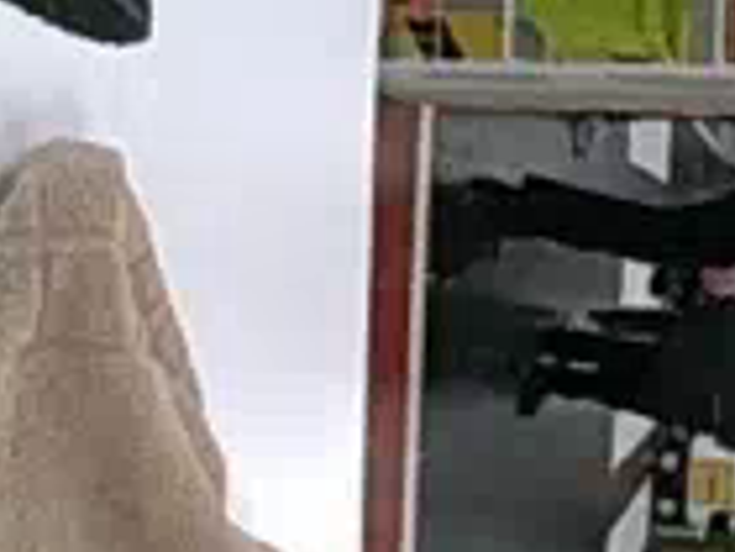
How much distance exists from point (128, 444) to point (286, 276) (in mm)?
186

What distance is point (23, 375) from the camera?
349 millimetres

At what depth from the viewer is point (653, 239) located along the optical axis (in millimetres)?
3423

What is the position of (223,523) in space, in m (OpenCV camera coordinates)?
(-0.046, 0.083, 0.395)

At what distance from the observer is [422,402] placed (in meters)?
3.33

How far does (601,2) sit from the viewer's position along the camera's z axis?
1.44 metres

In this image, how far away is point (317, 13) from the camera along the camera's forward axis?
1.855ft

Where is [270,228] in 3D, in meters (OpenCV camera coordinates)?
(-0.040, -0.021, 0.531)

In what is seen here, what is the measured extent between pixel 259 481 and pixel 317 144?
0.16 metres

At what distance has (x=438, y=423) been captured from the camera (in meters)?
3.44

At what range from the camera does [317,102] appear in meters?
0.57

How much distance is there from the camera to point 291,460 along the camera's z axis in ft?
1.86

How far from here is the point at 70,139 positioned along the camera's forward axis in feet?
1.19

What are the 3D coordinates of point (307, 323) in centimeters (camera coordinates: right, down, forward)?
(-2.7, 2.4, 57.6)
